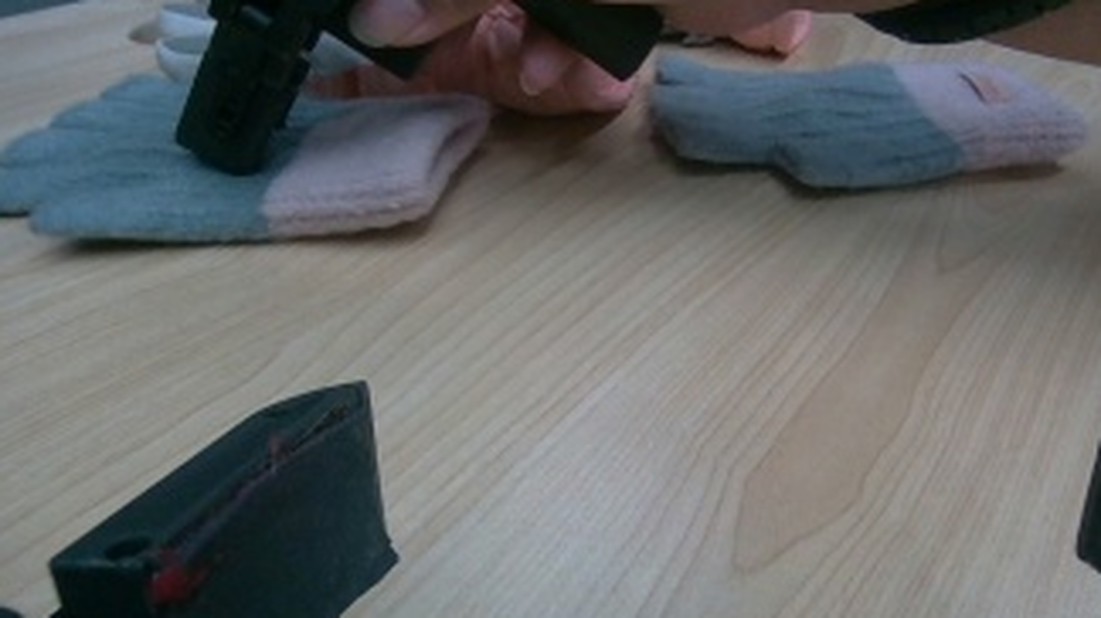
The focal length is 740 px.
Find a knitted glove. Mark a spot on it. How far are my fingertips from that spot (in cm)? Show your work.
Where the fingertips would meet: pixel (725, 440), depth ≈ 11.4 cm
Knitted glove: pixel (854, 127), depth ≈ 27.0 cm
Forward = object depth - fingertip depth = 27.0 - 11.4 = 15.6 cm
Right of the fingertips ≈ 6.1 cm
Down from the fingertips ≈ -10.4 cm
Distance = √(forward² + right² + down²) = √(15.6² + 6.1² + (-10.4)²) = 19.7 cm
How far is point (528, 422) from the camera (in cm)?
17.3
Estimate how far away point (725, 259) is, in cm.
22.6
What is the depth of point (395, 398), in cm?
17.8
